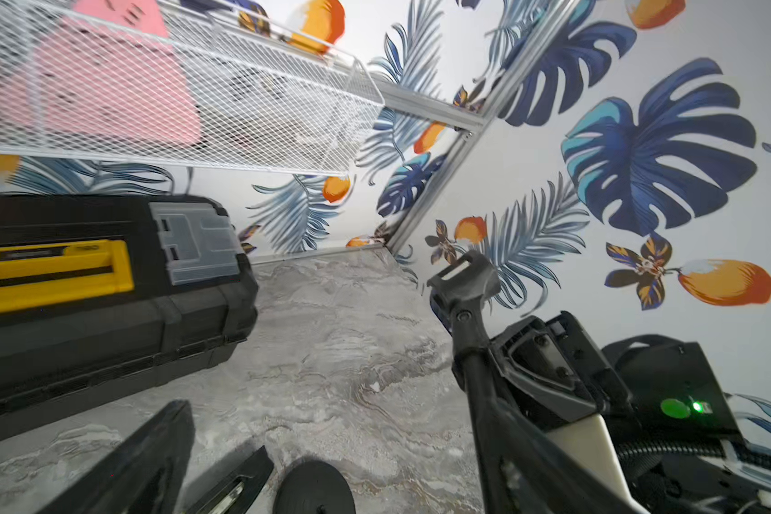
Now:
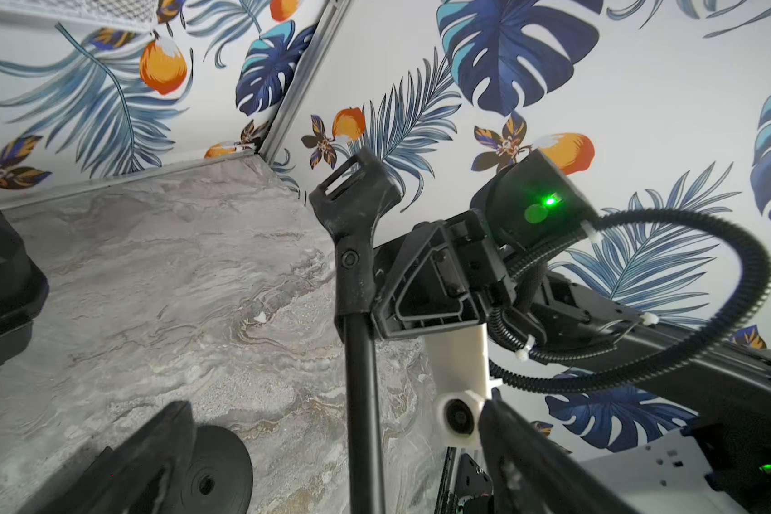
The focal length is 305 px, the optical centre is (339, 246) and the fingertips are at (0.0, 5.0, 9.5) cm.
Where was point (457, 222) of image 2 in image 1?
[555, 321]
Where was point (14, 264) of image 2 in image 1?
[253, 300]
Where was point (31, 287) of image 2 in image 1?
[253, 317]
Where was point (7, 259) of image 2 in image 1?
[251, 297]
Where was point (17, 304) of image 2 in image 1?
[244, 326]
